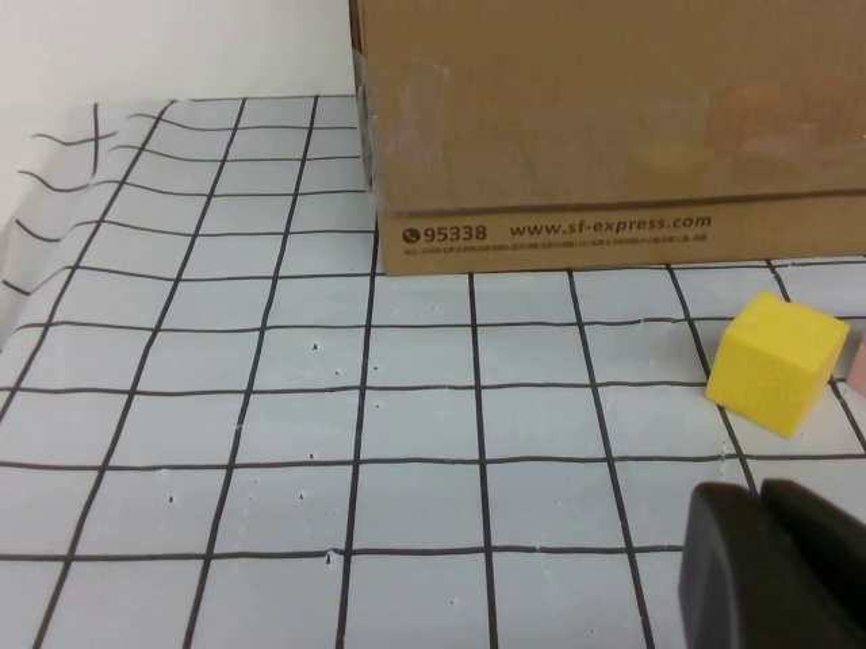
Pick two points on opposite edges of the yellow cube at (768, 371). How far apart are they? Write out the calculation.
True span: about 5.0 cm
Edge pixels: (745, 418), (802, 305)
Span in the image = sqrt((802 - 745)^2 + (418 - 305)^2) = 127 px
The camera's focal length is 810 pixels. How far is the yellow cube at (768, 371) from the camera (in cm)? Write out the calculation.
Distance from the camera = focal length * true span / span in the image = 810 * 5.0 / 127 = 31.9 cm
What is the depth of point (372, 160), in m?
0.367
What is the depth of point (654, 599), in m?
0.274
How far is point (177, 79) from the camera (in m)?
0.573
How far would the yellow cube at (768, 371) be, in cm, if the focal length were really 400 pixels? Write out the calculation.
Distance from the camera = focal length * true span / span in the image = 400 * 5.0 / 127 = 15.7 cm
